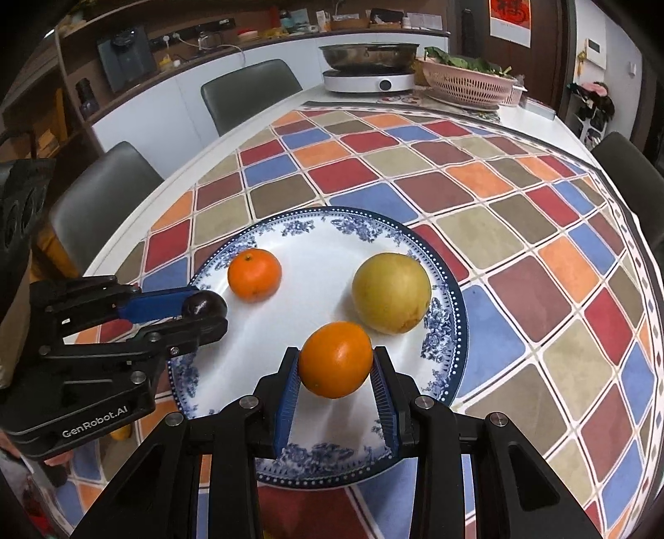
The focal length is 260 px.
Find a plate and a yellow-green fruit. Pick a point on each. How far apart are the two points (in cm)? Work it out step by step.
Plate: pixel (335, 446), depth: about 12.1 cm
Yellow-green fruit: pixel (390, 285), depth: about 13.5 cm
Gap across the image: about 9.3 cm
Depth gap = 13.5 - 12.1 = 1.4 cm
Total distance = sqrt(gap across the image^2 + depth gap^2) = sqrt(9.3^2 + 1.4^2) = 9.4 cm
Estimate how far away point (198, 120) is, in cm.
77.5
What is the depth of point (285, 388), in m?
0.08
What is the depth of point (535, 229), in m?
0.20
